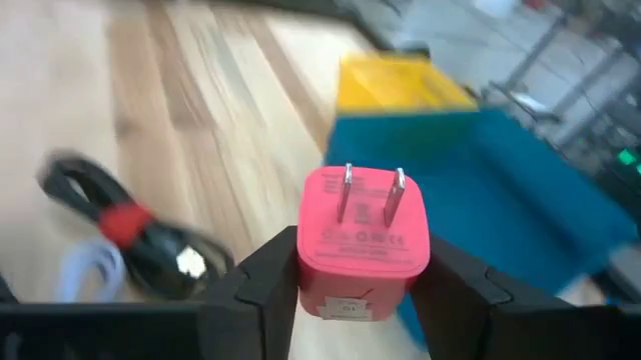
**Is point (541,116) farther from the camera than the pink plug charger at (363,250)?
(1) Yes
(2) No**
1

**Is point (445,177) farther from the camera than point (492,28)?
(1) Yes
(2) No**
2

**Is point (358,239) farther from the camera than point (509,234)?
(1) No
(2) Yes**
1

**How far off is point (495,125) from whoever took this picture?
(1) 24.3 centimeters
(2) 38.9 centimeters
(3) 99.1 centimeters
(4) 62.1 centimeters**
2

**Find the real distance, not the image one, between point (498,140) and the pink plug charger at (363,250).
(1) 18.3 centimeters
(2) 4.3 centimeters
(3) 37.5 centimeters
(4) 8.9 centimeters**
3

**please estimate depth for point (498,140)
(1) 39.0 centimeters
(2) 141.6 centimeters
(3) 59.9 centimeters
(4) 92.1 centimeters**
1

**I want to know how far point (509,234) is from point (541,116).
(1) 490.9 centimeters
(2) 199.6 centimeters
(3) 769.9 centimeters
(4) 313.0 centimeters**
4

